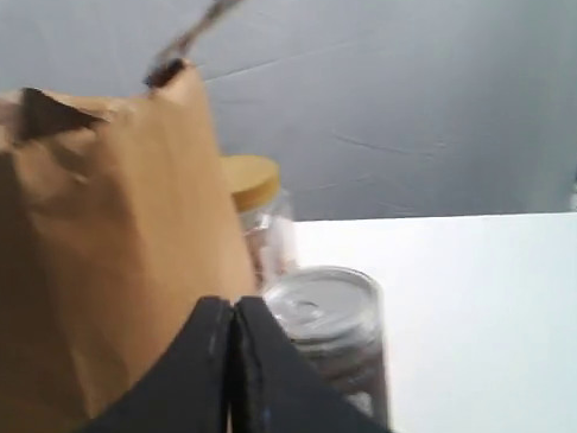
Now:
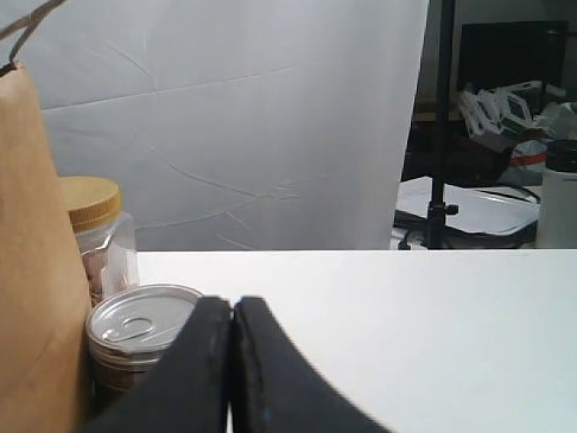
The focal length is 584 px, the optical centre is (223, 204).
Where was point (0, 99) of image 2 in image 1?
[175, 103]
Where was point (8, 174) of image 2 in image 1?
[183, 177]
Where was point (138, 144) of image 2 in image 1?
[287, 108]
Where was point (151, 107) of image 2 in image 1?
[300, 69]
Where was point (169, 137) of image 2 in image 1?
[319, 98]
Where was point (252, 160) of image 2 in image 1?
[409, 118]
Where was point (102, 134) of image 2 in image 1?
[252, 100]
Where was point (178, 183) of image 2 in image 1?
[329, 146]
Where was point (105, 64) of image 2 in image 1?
[252, 29]
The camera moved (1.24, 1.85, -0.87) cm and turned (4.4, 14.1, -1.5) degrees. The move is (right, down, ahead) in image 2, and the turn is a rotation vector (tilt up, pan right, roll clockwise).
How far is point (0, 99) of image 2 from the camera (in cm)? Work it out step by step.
Same point in image 1: (175, 103)
Lens distortion: small
With the camera's turn undone = (175, 103) rotated by (-4.4, -14.1, 1.5) degrees = (28, 142)
Parallax in y = 142 - 99 = 43 px
Pixels from centre = 142 - 204 = -62 px
Depth = (focal length * move down - pixels from centre * move ahead) / parallax = (584 * 1.85 - (-62) * (-0.87)) / 43 = (1080.4 - 53.94) / 43 = 1026.46 / 43 = 23.9 cm
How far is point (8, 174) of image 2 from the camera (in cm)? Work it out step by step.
Same point in image 1: (183, 177)
Lens distortion: small
With the camera's turn undone = (183, 177) rotated by (-4.4, -14.1, 1.5) degrees = (33, 219)
Parallax in y = 219 - 174 = 45 px
Pixels from centre = 219 - 204 = 15 px
Depth = (focal length * move down - pixels from centre * move ahead) / parallax = (584 * 1.85 - 15 * (-0.87)) / 45 = (1080.4 - (-13.05)) / 45 = 1093.45 / 45 = 24.3 cm
